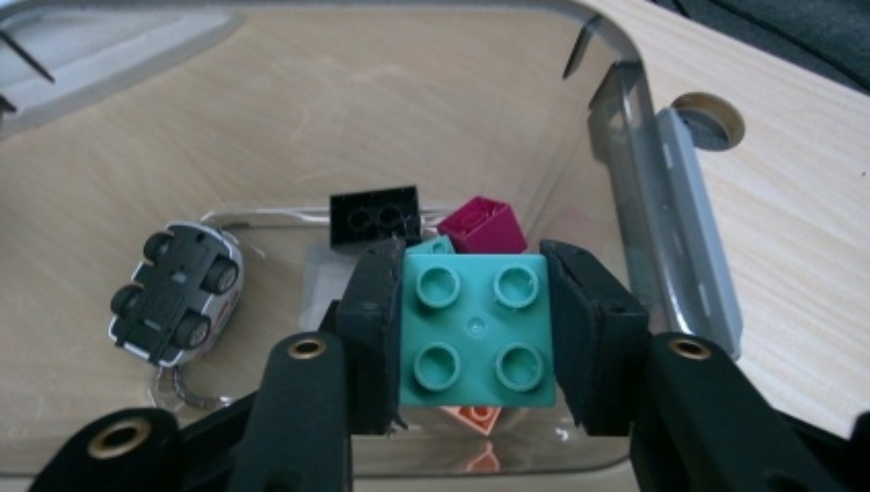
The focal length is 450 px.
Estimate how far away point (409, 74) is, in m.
0.314
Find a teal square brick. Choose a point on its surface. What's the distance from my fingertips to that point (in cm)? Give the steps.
Where the fingertips would meet: at (469, 271), depth ~ 11.2 cm
Teal square brick: at (475, 357), depth ~ 9.1 cm
Ahead = object depth - fingertip depth = 9.1 - 11.2 = -2.1 cm
Right of the fingertips ~ 0.0 cm
Down from the fingertips ~ 1.6 cm
Distance = sqrt(ahead**2 + right**2 + down**2) = sqrt((-2.1)**2 + 0.0**2 + 1.6**2) = 2.6 cm
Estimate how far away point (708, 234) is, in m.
0.140
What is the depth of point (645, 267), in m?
0.124
